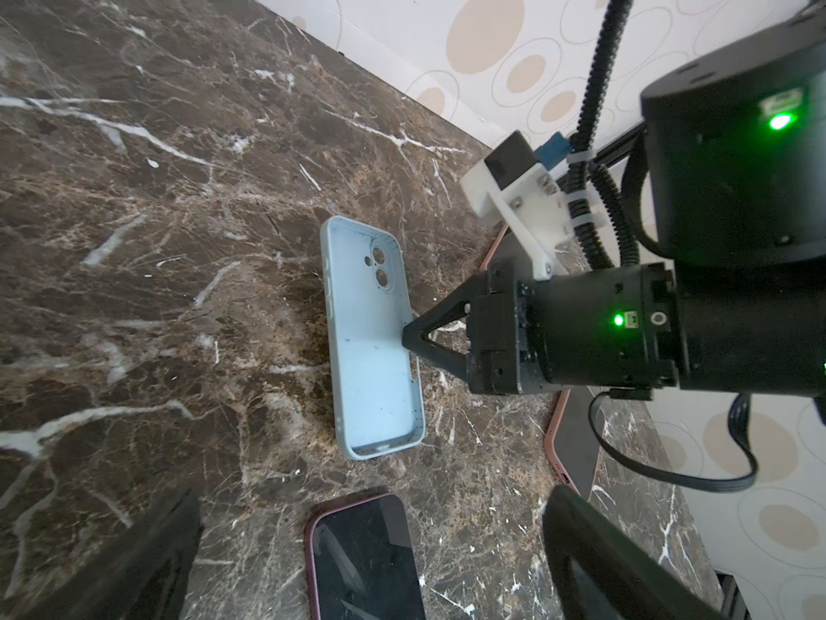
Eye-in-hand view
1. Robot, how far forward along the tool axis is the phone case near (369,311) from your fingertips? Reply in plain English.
About 159 mm, forward only.
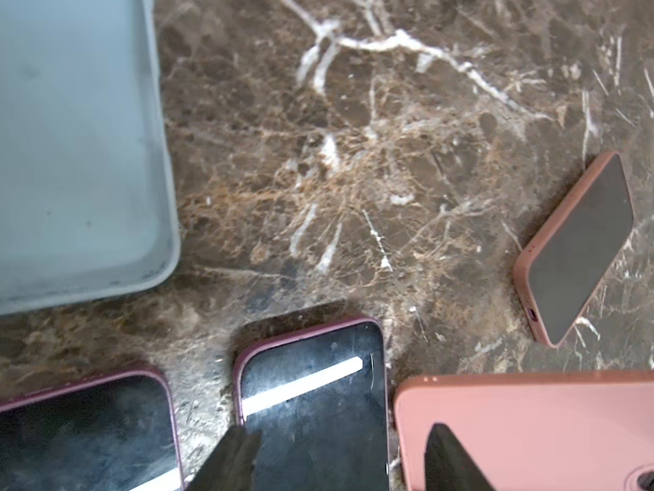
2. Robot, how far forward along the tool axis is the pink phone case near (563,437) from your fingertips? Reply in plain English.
About 48 mm, forward only.
